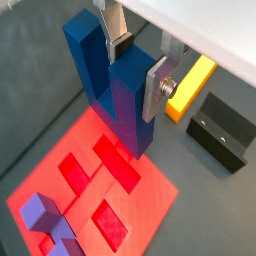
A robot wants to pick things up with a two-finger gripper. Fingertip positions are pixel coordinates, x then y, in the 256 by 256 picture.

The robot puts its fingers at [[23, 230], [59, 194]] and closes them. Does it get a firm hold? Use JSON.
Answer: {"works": true}

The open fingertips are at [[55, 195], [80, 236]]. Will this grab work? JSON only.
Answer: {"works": false, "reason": "slips"}

